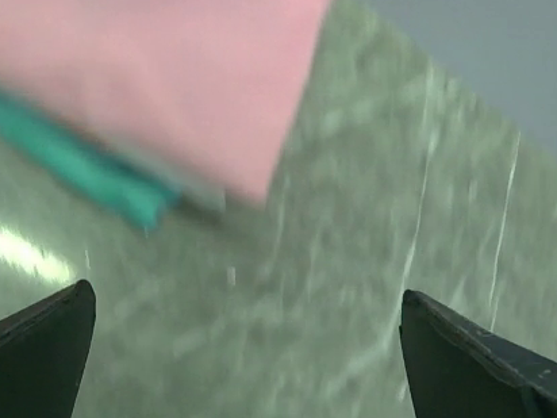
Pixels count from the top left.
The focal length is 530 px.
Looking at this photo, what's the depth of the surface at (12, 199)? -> roughly 33.3 cm
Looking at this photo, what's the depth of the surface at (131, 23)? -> roughly 28.6 cm
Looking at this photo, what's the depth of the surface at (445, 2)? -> roughly 44.8 cm
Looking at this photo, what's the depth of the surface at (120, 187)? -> roughly 33.1 cm
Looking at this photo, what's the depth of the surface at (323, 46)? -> roughly 45.5 cm
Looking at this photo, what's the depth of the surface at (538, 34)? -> roughly 43.9 cm
